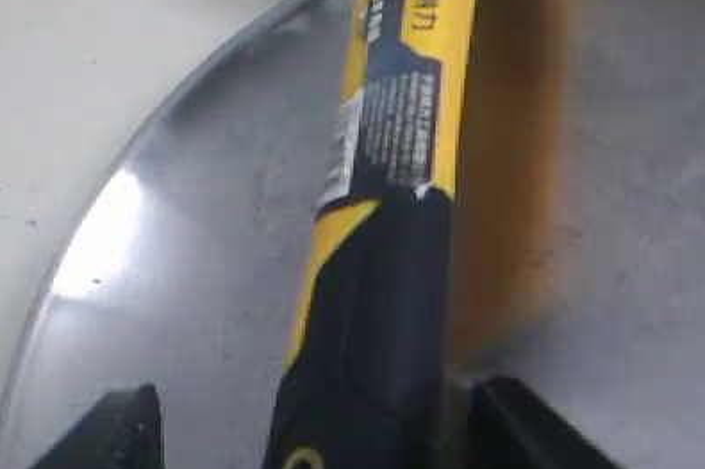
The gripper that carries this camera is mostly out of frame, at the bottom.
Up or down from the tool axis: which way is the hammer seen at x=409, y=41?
up
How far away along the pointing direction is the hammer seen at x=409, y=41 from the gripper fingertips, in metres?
0.051 metres
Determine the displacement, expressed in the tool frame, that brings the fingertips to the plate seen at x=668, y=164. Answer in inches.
2.5 inches right / 1.0 inches up / 1.9 inches forward
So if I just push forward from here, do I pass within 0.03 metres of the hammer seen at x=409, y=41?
no
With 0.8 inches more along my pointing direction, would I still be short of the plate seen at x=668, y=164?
yes
